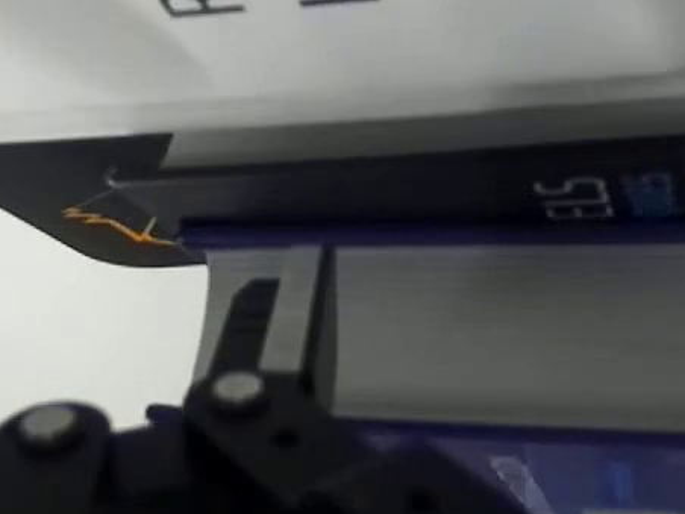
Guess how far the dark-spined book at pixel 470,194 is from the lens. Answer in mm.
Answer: around 167mm
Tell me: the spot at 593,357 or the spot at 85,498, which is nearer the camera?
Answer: the spot at 85,498
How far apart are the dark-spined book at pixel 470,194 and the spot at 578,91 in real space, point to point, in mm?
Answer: around 27mm
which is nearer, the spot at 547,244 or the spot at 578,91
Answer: the spot at 578,91
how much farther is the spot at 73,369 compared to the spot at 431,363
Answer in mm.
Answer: around 406mm
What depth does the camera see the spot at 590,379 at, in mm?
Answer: around 172mm
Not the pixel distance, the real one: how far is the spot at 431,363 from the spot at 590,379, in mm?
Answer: around 27mm
